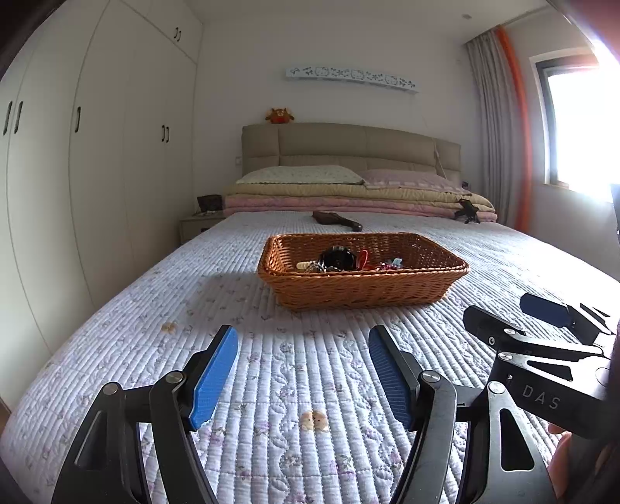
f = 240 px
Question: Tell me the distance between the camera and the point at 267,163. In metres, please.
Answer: about 1.70 m

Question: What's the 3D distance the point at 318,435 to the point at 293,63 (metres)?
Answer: about 2.32 m

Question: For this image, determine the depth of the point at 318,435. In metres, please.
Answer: about 0.14 m

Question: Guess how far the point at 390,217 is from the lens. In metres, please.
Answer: about 1.09 m

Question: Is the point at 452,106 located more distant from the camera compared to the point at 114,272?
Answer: yes

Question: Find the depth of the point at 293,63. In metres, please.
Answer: about 1.52 m

